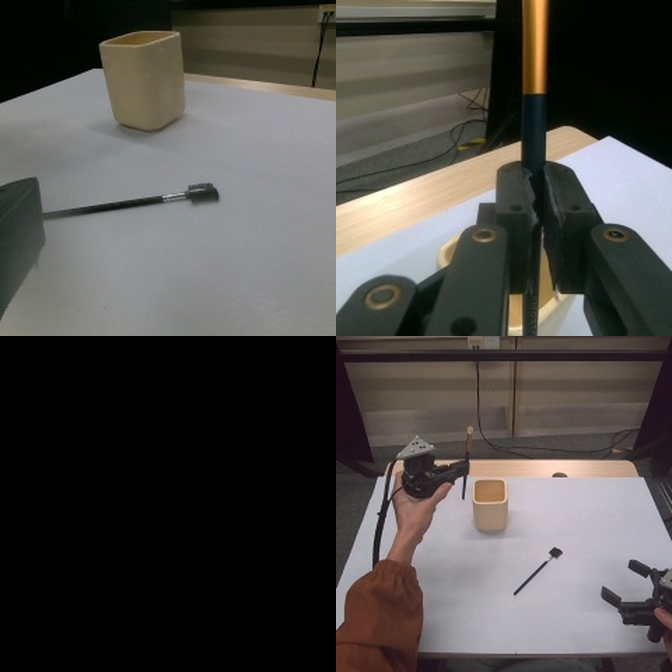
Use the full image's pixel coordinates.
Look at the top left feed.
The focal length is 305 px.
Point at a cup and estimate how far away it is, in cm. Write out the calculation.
Position in the image: (145, 79)
Endpoints: (106, 85), (184, 76)
Size in pixels = sqrt((184 - 106)^2 + (85 - 76)^2) = 79 px
Real size ≈ 10.1 cm
Distance = focal length * real size / size in pixels = 305 * 10.1 / 79 = 39.0 cm
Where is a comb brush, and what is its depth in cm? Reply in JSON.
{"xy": [146, 203], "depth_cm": 27.6}
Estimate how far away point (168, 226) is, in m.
0.248
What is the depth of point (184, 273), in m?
0.207
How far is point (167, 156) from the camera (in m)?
0.343
